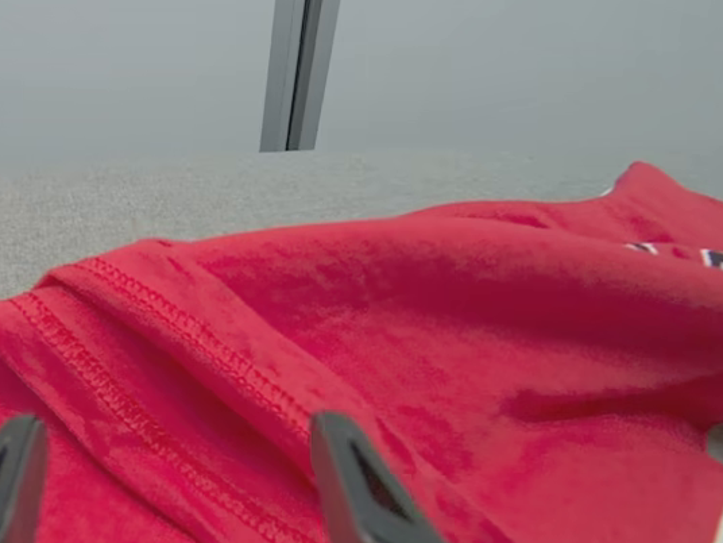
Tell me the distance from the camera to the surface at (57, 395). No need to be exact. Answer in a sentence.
I'd say 15 centimeters.

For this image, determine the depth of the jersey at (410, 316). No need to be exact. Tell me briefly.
Roughly 19 centimeters from the viewpoint.

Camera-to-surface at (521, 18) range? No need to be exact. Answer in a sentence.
The surface at (521, 18) sits about 77 centimeters away.

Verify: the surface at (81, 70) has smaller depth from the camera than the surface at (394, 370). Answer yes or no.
No.

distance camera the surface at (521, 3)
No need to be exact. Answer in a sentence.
Its depth is about 76 centimeters.

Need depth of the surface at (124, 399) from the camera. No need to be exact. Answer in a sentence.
I'd say 15 centimeters.

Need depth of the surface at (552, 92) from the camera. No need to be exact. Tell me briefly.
Maybe 83 centimeters.

